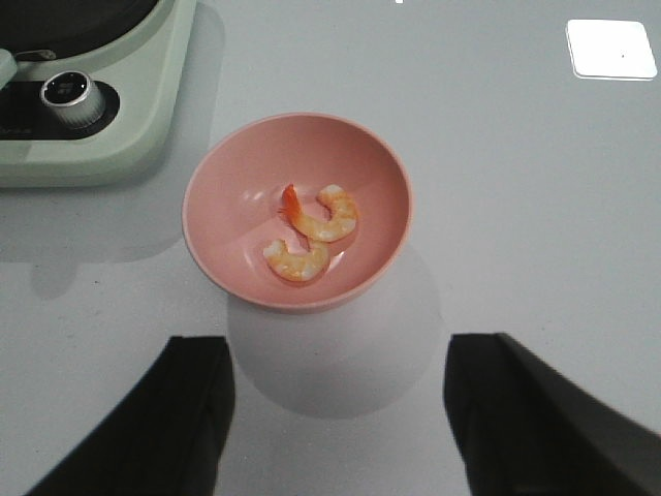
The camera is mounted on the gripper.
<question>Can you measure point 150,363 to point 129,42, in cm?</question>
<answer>approx. 22.2cm</answer>
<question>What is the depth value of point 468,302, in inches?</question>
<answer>approx. 12.9in</answer>
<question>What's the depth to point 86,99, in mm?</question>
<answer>approx. 317mm</answer>
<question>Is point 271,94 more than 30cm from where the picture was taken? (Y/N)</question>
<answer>Y</answer>
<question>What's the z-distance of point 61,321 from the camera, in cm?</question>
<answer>approx. 33.0cm</answer>
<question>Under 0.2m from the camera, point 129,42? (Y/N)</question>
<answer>N</answer>
